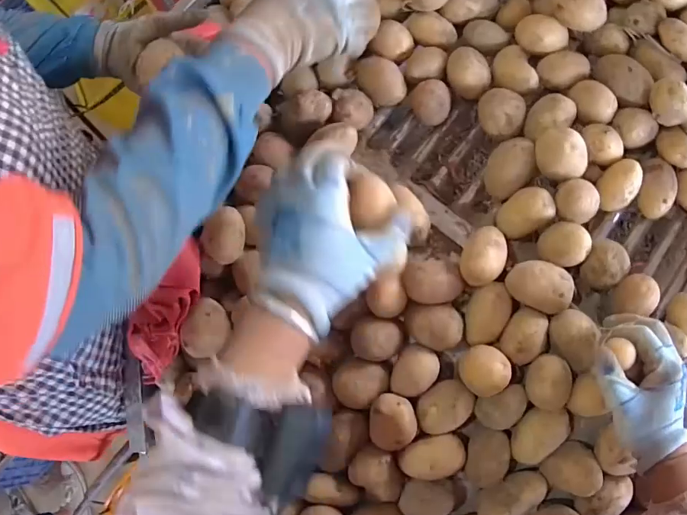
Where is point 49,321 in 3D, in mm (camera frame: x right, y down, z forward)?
(-162, 31, 219)

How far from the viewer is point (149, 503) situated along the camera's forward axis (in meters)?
0.257

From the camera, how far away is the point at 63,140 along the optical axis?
1.205 ft

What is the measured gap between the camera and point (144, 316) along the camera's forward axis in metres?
0.414

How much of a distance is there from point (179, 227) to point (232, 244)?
17.1 cm

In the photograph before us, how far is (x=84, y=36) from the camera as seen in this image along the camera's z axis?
1.358 feet

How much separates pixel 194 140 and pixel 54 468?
1.521 metres

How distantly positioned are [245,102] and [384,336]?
235mm

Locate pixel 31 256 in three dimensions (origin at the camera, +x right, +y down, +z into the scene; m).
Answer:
(-0.166, -0.004, 0.209)

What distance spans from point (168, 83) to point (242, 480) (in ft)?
0.874

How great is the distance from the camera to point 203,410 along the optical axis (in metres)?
0.298

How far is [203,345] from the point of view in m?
0.431

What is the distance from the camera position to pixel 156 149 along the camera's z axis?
269 mm

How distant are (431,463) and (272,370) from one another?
7.10 inches

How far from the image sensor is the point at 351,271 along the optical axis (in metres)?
0.338

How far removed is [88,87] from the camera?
724 mm

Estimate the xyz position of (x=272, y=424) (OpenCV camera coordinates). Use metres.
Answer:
(-0.049, 0.110, 0.296)
